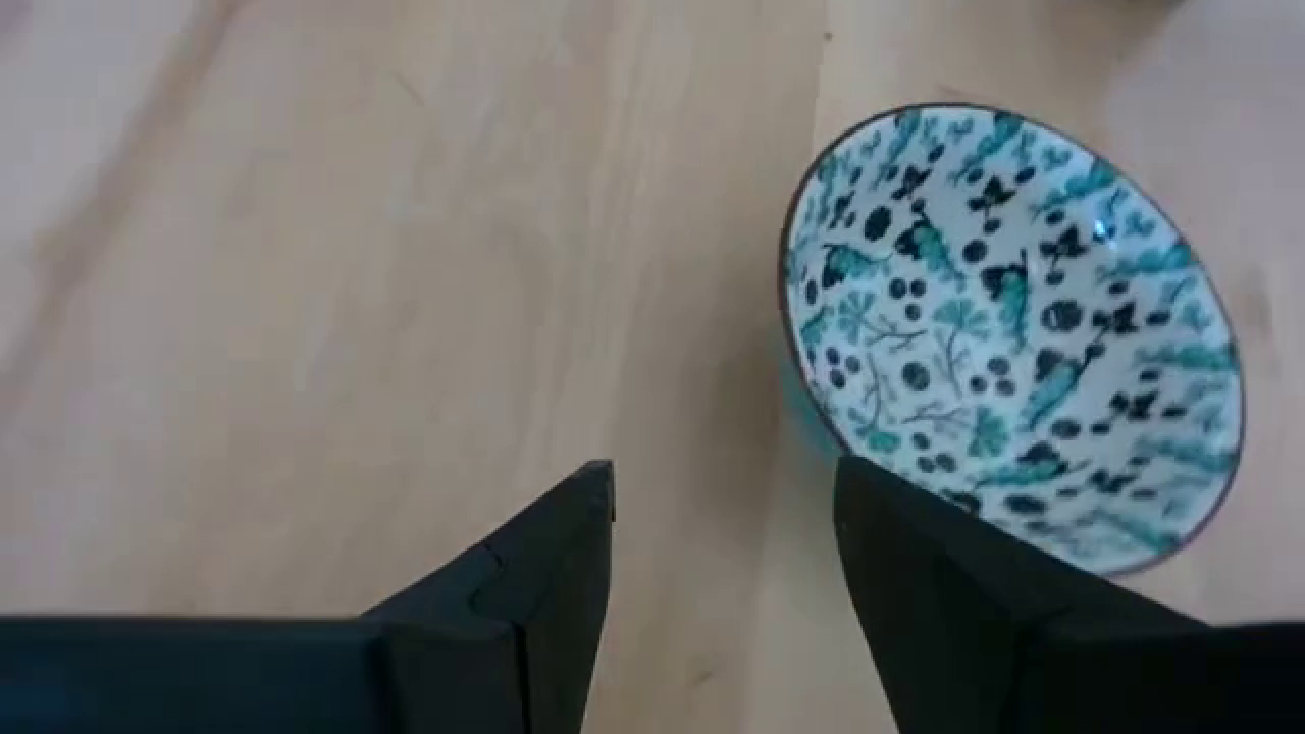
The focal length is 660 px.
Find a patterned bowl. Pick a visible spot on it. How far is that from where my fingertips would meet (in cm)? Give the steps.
Where the fingertips would meet: pixel (719, 482), depth ≈ 10.9 cm
Patterned bowl: pixel (1012, 345), depth ≈ 19.3 cm
Ahead = object depth - fingertip depth = 19.3 - 10.9 = 8.4 cm
Right of the fingertips ≈ 9.5 cm
Down from the fingertips ≈ -2.6 cm
Total distance = √(ahead² + right² + down²) = √(8.4² + 9.5² + (-2.6)²) = 12.9 cm
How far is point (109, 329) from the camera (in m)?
0.166
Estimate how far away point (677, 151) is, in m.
0.220
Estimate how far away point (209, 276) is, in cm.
17.6
